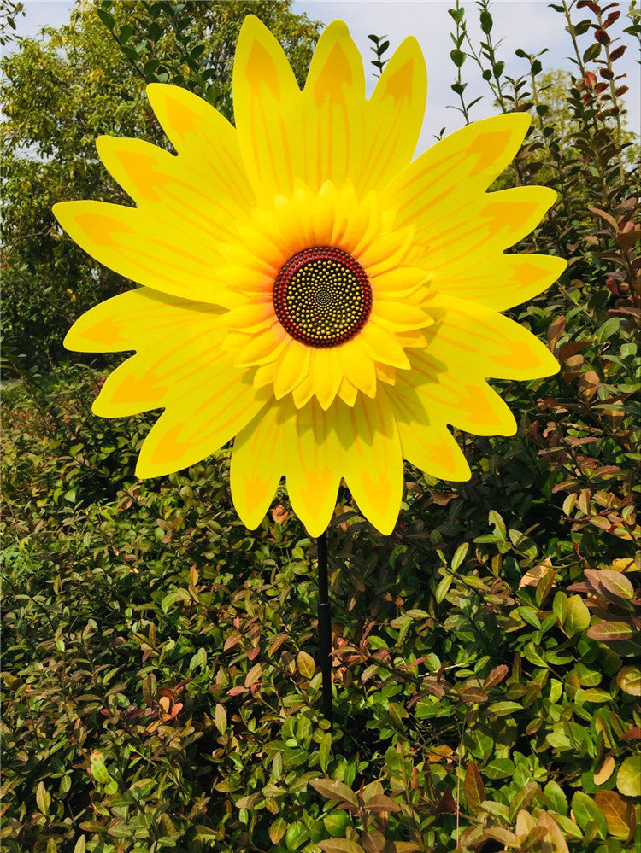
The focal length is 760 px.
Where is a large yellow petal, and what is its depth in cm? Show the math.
Location: (147, 249)
Edge pixels: (55, 205), (243, 299)
Size in pixels = sqrt((243 - 55)**2 + (299 - 205)**2) = 210 px
True size ~ 14.4 cm
Depth = focal length * true size / size in pixels = 760 * 14.4 / 210 = 52.1 cm
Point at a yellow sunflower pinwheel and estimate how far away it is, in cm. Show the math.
Location: (314, 280)
Edge pixels: (246, 20), (391, 528)
Size in pixels = sqrt((391 - 246)**2 + (528 - 20)**2) = 528 px
True size ~ 36.0 cm
Depth = focal length * true size / size in pixels = 760 * 36.0 / 528 = 51.8 cm
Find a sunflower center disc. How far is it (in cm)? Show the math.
Location: (322, 296)
Edge pixels: (312, 248), (333, 346)
Size in pixels = sqrt((333 - 312)**2 + (346 - 248)**2) = 100 px
True size ~ 6.7 cm
Depth = focal length * true size / size in pixels = 760 * 6.7 / 100 = 50.9 cm
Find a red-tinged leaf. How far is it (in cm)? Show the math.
Location: (473, 788)
Edge pixels: (472, 761), (475, 814)
Size in pixels = sqrt((475 - 472)**2 + (814 - 761)**2) = 53 px
True size ~ 3.9 cm
Depth = focal length * true size / size in pixels = 760 * 3.9 / 53 = 55.9 cm
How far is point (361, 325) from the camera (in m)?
0.512
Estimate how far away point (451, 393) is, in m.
0.536
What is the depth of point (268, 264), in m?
0.504
